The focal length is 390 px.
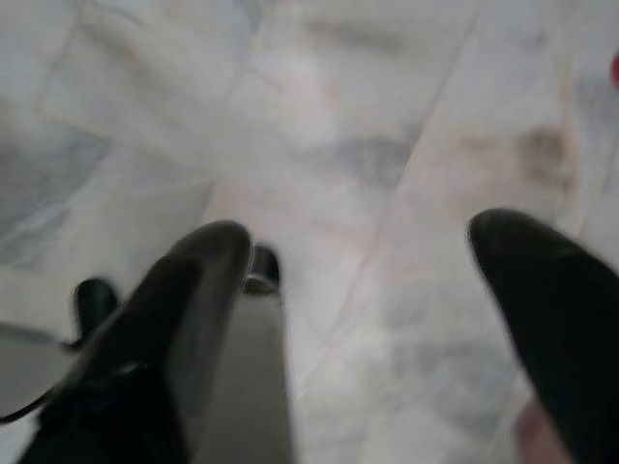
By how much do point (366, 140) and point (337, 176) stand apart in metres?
0.073

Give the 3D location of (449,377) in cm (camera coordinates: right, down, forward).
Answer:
(22.8, 24.8, 63.9)

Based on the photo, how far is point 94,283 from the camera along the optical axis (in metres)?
0.576

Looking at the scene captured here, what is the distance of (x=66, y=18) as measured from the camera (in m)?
0.587

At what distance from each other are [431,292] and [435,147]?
232 millimetres

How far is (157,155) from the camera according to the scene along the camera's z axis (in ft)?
1.939

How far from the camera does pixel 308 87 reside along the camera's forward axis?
609 millimetres

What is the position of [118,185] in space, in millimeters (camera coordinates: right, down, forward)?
(-289, -63, 587)

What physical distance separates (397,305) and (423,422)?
0.650ft

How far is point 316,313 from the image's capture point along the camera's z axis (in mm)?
614

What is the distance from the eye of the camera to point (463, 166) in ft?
2.063

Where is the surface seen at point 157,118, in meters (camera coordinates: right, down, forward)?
(-0.232, -0.164, 0.591)

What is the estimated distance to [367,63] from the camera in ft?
2.020

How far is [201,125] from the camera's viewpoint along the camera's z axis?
59.6 cm

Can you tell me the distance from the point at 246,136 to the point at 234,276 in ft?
1.765

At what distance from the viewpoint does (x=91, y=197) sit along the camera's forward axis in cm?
58.5

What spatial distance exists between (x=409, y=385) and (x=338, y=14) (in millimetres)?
599

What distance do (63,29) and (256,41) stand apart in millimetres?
290
